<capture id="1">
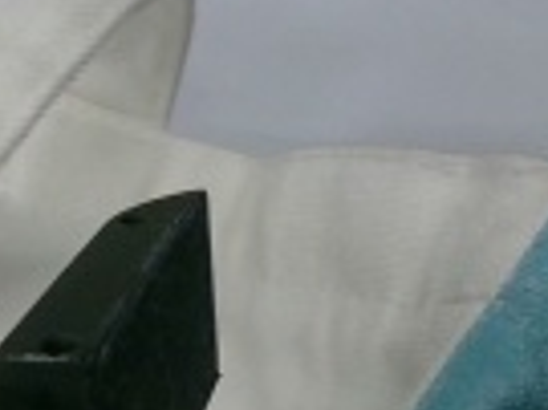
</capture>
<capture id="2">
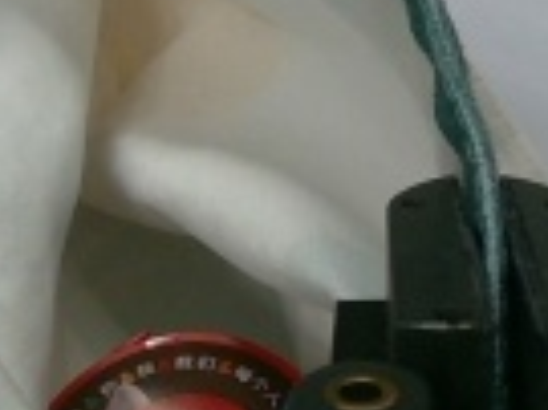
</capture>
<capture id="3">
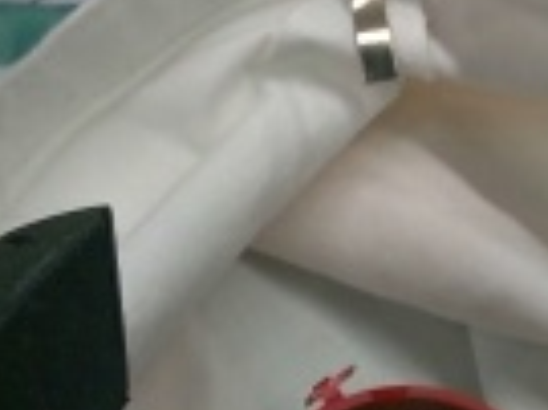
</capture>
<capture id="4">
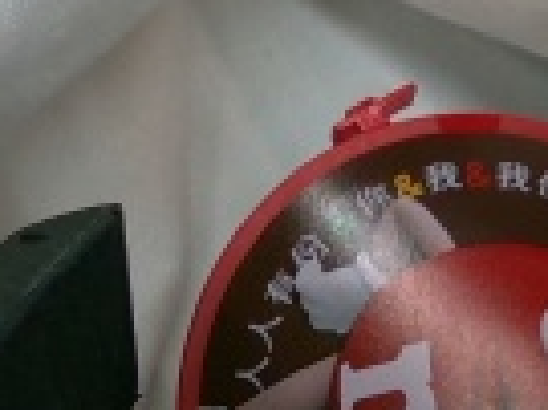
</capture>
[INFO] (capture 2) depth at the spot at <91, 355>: 26.7 cm
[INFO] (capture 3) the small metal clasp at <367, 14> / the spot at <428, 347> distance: 9.6 cm
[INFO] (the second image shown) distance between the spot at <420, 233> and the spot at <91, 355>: 19.0 cm
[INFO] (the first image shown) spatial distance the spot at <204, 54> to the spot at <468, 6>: 7.5 cm
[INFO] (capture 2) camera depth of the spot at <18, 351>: 21.3 cm
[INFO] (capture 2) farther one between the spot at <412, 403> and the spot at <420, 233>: the spot at <420, 233>
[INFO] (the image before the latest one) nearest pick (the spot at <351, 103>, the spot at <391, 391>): the spot at <391, 391>
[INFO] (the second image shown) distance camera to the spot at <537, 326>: 7.7 cm
